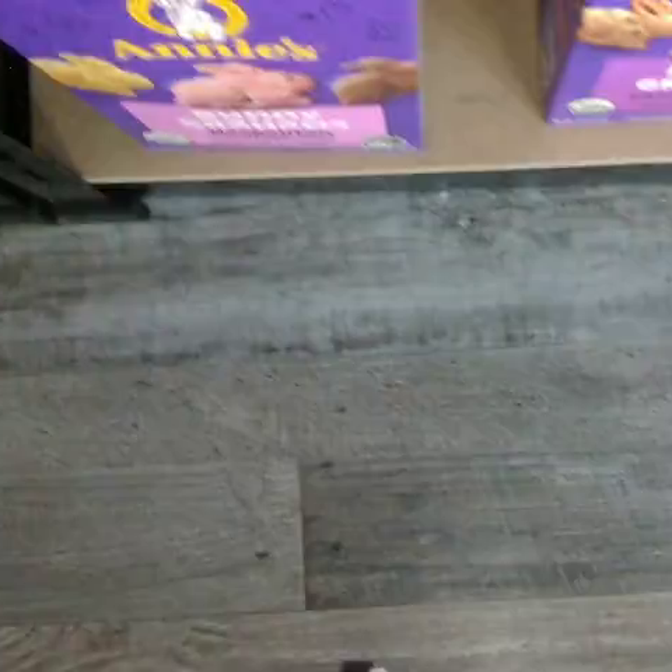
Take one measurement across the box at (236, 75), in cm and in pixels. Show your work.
True size: about 13.4 cm
Edge pixels: (51, 75), (417, 75)
Apparent size = 417 - 51 = 366 px
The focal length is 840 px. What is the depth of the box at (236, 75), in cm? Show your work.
Depth = focal length * true size / apparent size = 840 * 13.4 / 366 = 30.8 cm
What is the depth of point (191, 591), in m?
0.481
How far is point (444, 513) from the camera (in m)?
0.481
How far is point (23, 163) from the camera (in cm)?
38.4
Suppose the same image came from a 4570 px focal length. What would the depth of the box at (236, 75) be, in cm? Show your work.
Depth = focal length * true size / apparent size = 4570 * 13.4 / 366 = 167.3 cm
